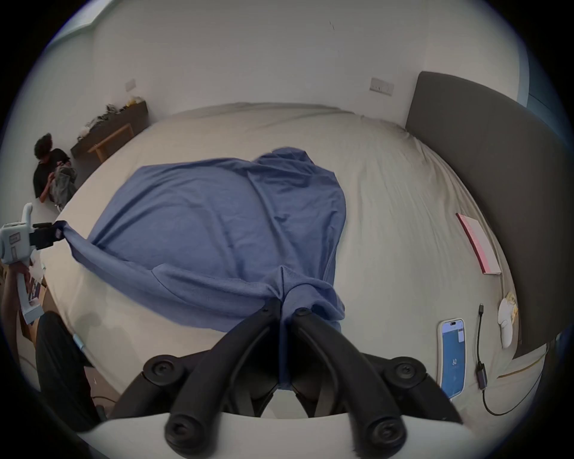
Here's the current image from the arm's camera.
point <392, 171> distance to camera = 44.7 centimeters.
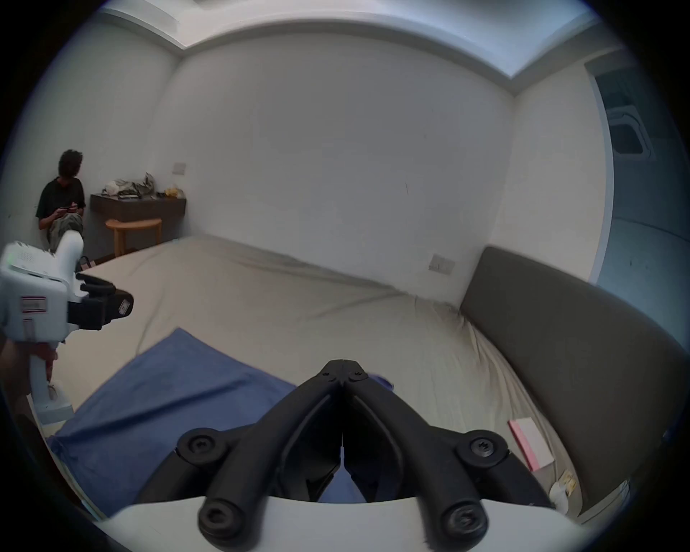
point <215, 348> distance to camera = 44.6 centimeters.
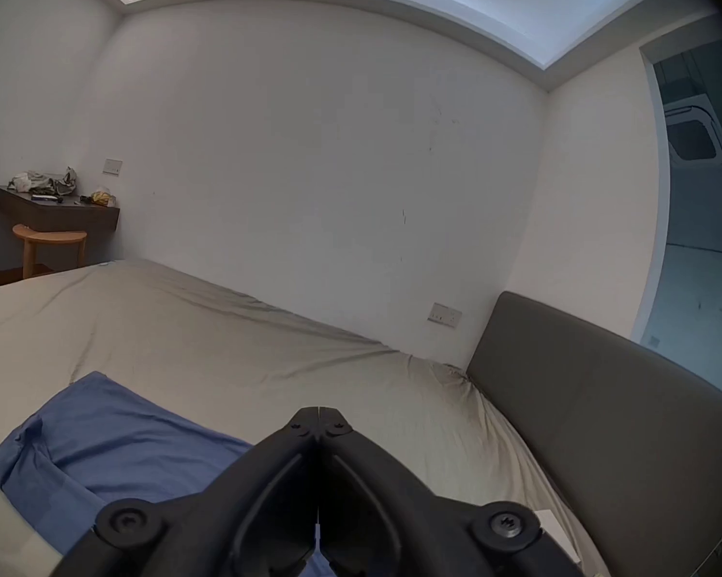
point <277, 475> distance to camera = 6.4 centimeters.
